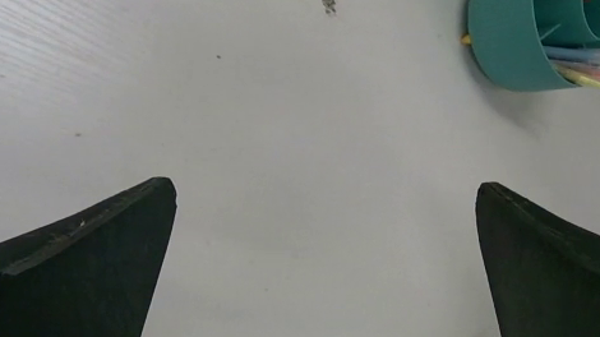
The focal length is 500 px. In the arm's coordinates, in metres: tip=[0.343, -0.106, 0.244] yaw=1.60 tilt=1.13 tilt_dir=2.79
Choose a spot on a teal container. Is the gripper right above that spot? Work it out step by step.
Teal container: pixel (526, 4)
Going straight down, the gripper lands at: (118, 187)
Gap right in the picture ≈ 0.319 m
Gap up in the picture ≈ 0.171 m
Picture right, in the arm's axes = (cos(yaw), sin(yaw)) = (cos(1.60), sin(1.60)) = (-0.029, 1.000)
Picture up, in the arm's axes = (-sin(yaw), cos(yaw)) = (-1.000, -0.029)
Move = gap right · picture right + gap up · picture up = 0.319 · (-0.029, 1.000) + 0.171 · (-1.000, -0.029) = (-0.180, 0.314) m
Target = tip + move = (0.343, -0.106) + (-0.180, 0.314) = (0.163, 0.208) m
Distance to move = √((-0.180)² + 0.314²) = 0.362 m
Lined up (within 0.02 m)? 0.362 ≥ 0.02, so no
